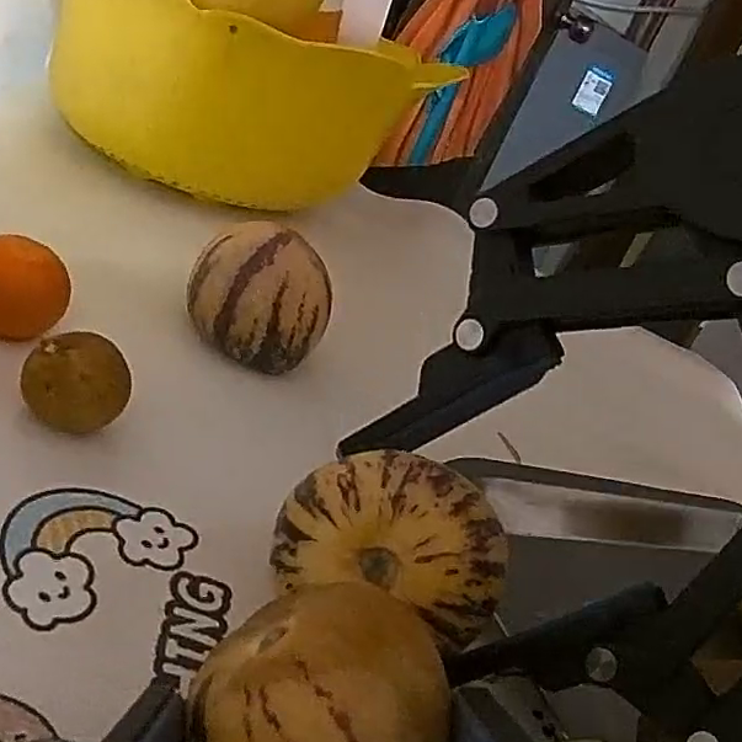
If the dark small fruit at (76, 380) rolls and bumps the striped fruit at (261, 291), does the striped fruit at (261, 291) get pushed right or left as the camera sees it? right
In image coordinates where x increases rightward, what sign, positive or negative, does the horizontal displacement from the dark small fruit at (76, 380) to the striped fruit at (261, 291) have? positive
